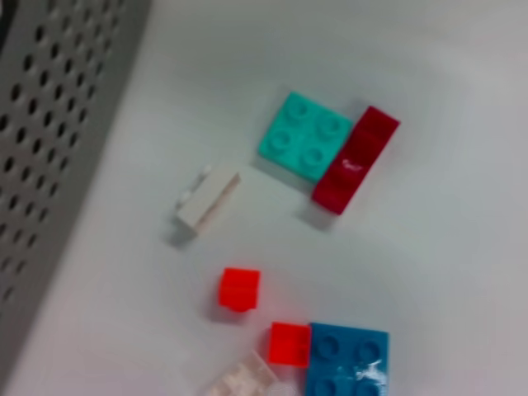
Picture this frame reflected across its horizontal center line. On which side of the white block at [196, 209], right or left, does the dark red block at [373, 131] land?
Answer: right
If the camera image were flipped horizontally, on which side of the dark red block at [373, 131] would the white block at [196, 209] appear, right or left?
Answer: right
